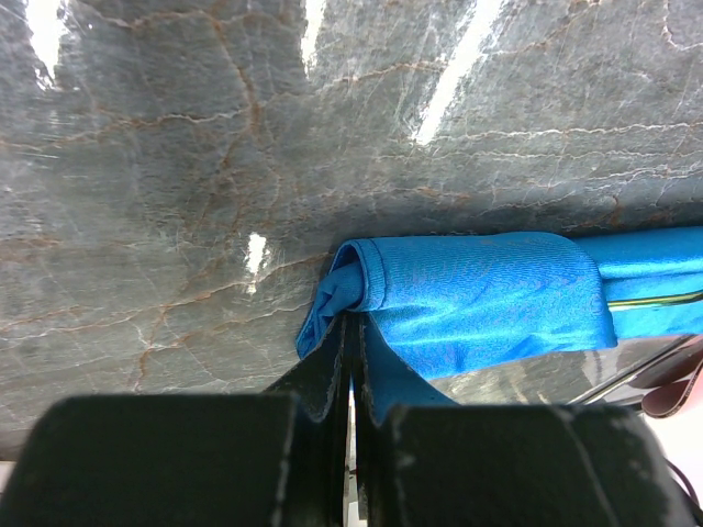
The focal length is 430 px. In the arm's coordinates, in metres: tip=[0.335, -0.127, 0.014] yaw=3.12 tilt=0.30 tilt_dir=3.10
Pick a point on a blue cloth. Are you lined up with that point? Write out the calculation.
Blue cloth: pixel (459, 304)
Spot straight below the gripper: (346, 301)
Gap right in the image ≈ 0.032 m
Gap up in the image ≈ 0.013 m
Image right, in the arm's axes = (cos(yaw), sin(yaw)) = (cos(3.12), sin(3.12)) = (-1.000, 0.022)
Image up, in the arm's axes = (-sin(yaw), cos(yaw)) = (-0.022, -1.000)
Move = gap right × image right + gap up × image up = 0.032 × (-1.000, 0.022) + 0.013 × (-0.022, -1.000) = (-0.032, -0.012) m
Goal = tip + move = (0.335, -0.127) + (-0.032, -0.012) = (0.303, -0.139) m
Length of the move = √((-0.032)² + (-0.012)²) = 0.034 m
Lined up (within 0.02 m)? 0.034 ≥ 0.02, so no
